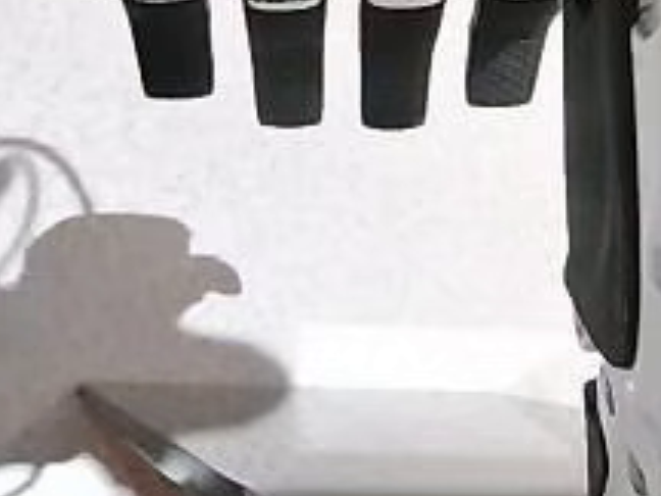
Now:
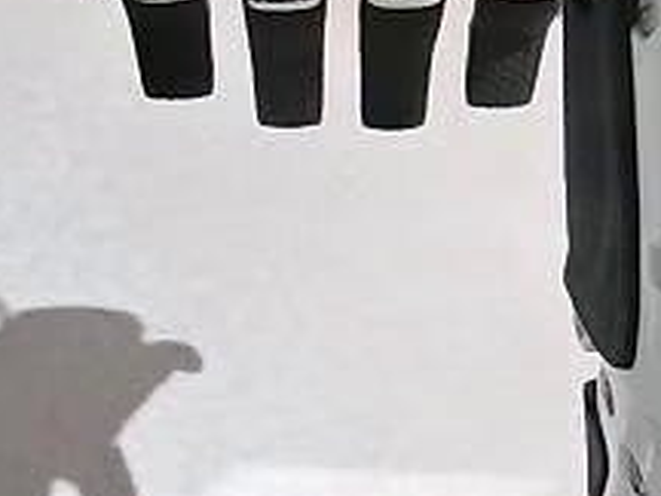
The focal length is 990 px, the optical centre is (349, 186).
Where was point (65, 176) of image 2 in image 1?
[65, 28]
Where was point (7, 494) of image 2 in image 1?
[20, 348]
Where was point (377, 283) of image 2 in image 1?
[394, 136]
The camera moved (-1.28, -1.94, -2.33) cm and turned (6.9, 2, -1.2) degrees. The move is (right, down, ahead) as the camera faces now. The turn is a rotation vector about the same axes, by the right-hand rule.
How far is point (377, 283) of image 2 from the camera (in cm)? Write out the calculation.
In image 1: (394, 136)
Lens distortion: small
Without the rotation = (394, 136) rotated by (-6.9, -2, 1.2) degrees = (359, 256)
Shift in y = 256 - 283 = -27 px
Pixels from centre = 256 - 186 = 70 px
Depth = (focal length * move down - pixels from centre * move ahead) / shift = (990 * (-1.94) - 70 * (-2.33)) / (-27) = (-1920.6 - (-163.1)) / (-27) = -1757.5 / (-27) = 65.1 cm
